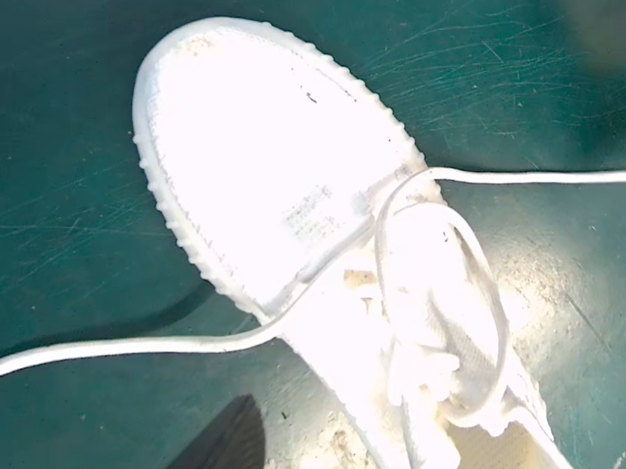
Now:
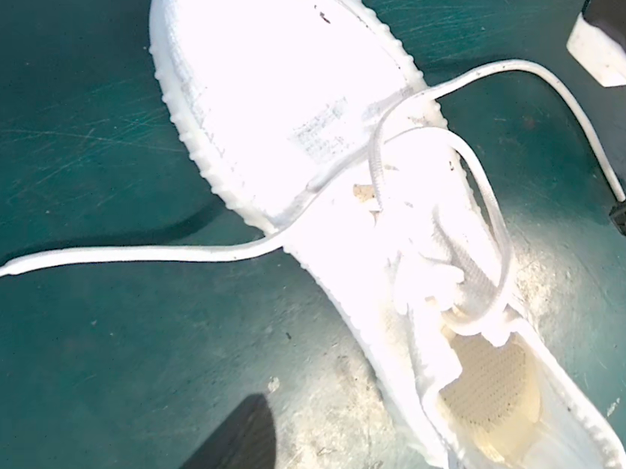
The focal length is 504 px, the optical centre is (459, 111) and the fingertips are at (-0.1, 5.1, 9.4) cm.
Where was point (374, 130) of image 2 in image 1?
[368, 216]
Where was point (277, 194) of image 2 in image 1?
[266, 284]
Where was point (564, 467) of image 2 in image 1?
out of view
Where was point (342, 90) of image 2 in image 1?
[331, 170]
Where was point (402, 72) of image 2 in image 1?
[393, 144]
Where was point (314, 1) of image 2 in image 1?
[300, 80]
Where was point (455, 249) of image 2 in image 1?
[451, 331]
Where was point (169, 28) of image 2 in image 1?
[152, 122]
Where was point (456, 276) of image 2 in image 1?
[452, 364]
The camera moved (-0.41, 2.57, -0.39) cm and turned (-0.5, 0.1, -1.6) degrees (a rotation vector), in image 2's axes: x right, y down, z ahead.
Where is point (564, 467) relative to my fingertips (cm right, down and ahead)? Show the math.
In image 1: out of view, so can't triangulate
Depth ≈ 17.6 cm
Right of the camera ≈ 3.7 cm
Down from the camera ≈ 11.6 cm
Offset = (right, down, depth) - fingertips = (3.7, 11.6, 17.6) - (-0.1, 5.1, 9.4) = (3.8, 6.5, 8.2) cm
Between the fingers? no
